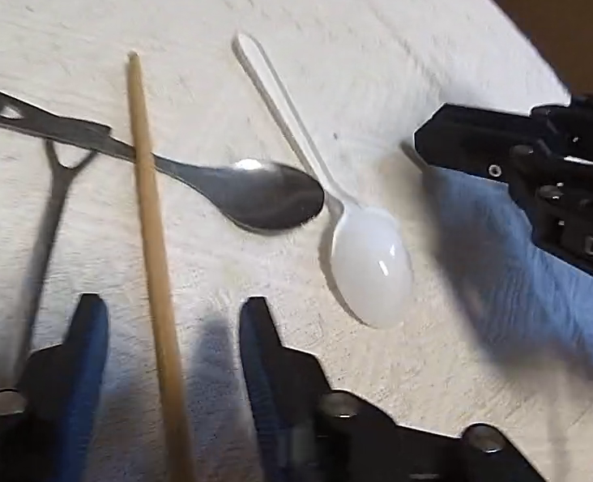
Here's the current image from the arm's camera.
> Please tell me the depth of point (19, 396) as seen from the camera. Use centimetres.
7.3 centimetres
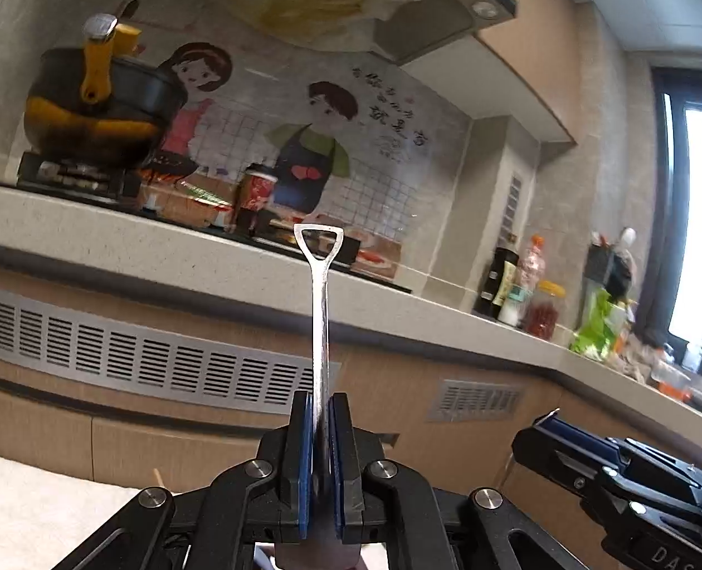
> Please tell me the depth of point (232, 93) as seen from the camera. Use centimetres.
77.1 centimetres
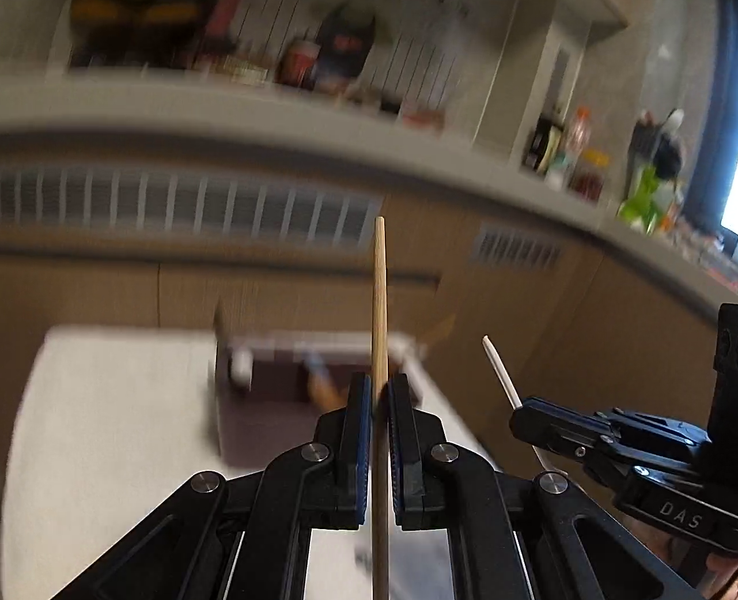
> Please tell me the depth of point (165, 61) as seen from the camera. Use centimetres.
43.0 centimetres
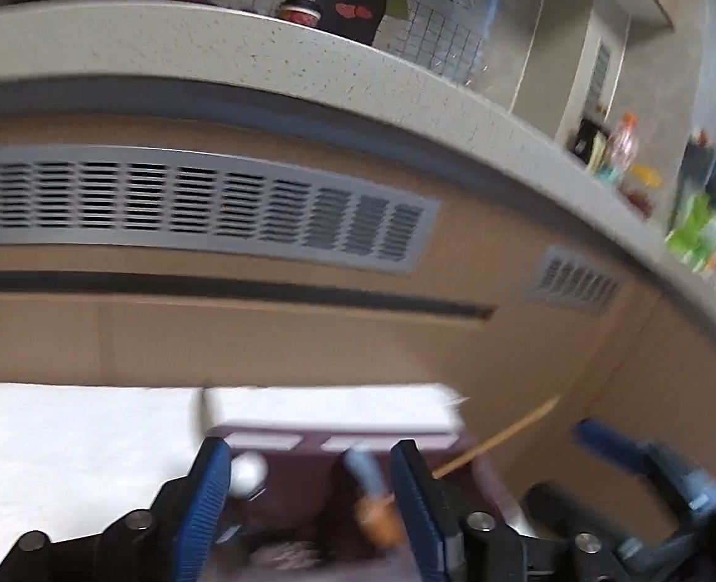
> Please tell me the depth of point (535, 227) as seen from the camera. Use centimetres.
42.7 centimetres
